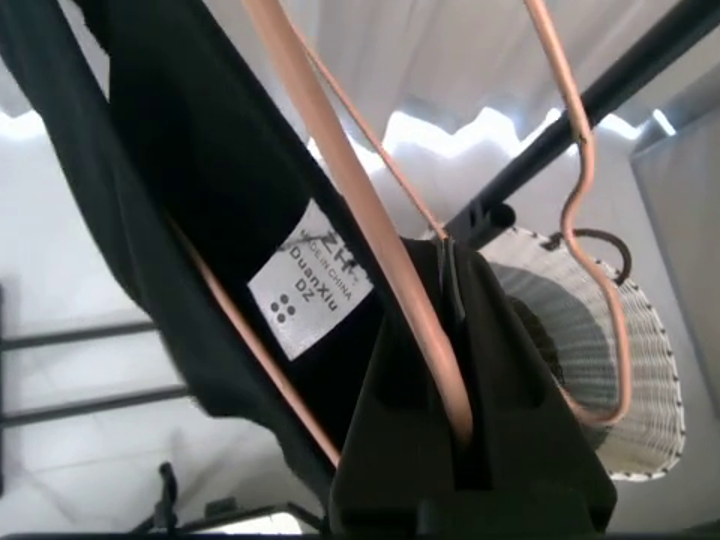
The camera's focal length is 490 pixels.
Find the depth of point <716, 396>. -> Roughly 122.5 cm from the viewpoint.
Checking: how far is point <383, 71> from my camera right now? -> I'd estimate 103.9 cm.
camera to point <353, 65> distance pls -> I'd estimate 101.0 cm.
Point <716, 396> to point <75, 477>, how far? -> Roughly 152.4 cm.
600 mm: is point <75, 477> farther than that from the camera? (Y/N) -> Y
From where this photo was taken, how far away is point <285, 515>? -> It's about 77.8 cm away.
